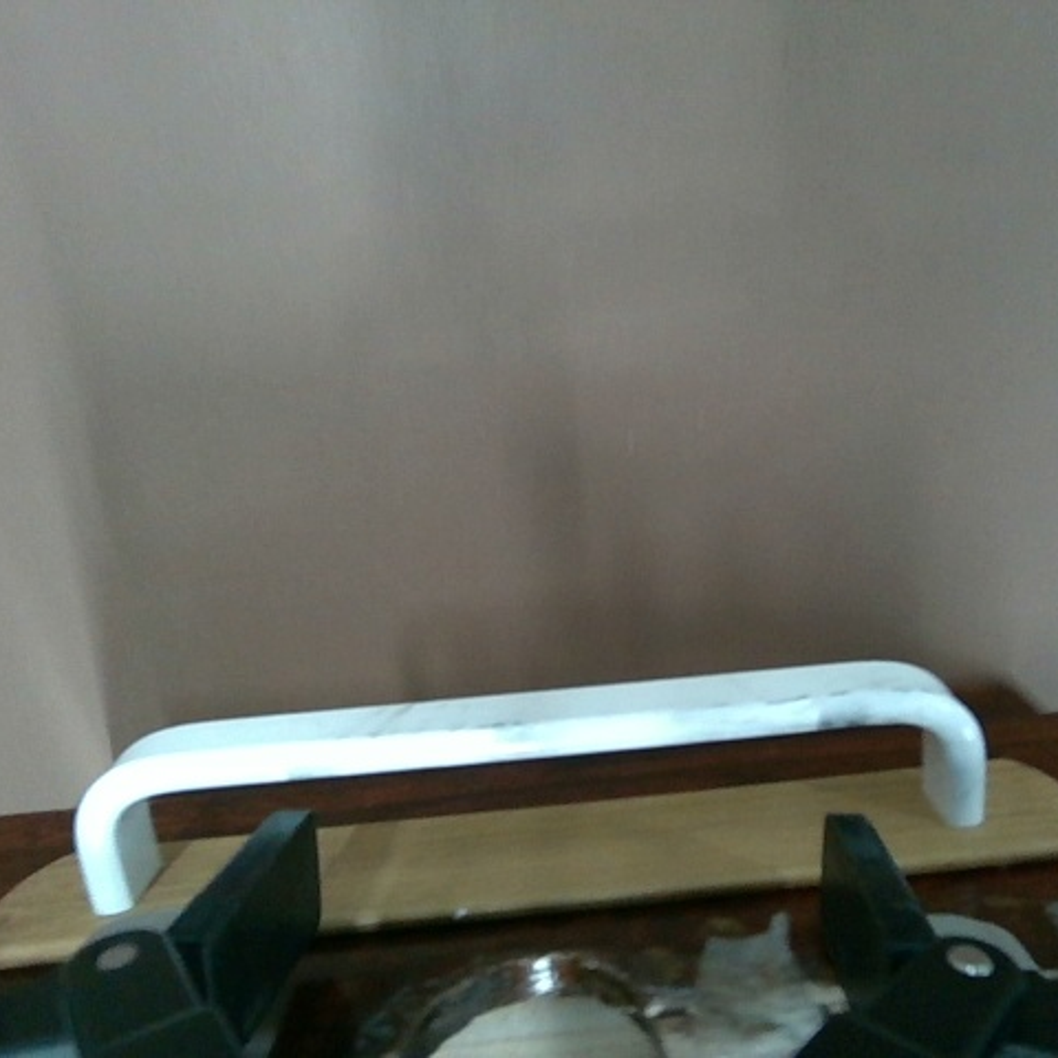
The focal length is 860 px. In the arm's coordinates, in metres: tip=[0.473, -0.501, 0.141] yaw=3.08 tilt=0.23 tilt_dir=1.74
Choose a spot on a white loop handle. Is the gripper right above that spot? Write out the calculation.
White loop handle: pixel (455, 732)
Going straight down, the gripper lands at: (570, 582)
Gap right in the image ≈ -0.021 m
Gap up in the image ≈ 0.021 m, after correcting for the viewing angle (in raw pixels, the point is below the landing spot)
Image right, in the arm's axes = (cos(yaw), sin(yaw)) = (cos(3.08), sin(3.08)) = (-0.998, 0.062)
Image up, in the arm's axes = (-sin(yaw), cos(yaw)) = (-0.062, -0.998)
Move = gap right × image right + gap up × image up = -0.021 × (-0.998, 0.062) + 0.021 × (-0.062, -0.998) = (0.020, -0.022) m
Target = tip + move = (0.473, -0.501) + (0.020, -0.022) = (0.493, -0.523) m
Distance to move = √(0.020² + (-0.022)²) = 0.030 m
Lined up (within 0.02 m)? 0.030 ≥ 0.02, so no
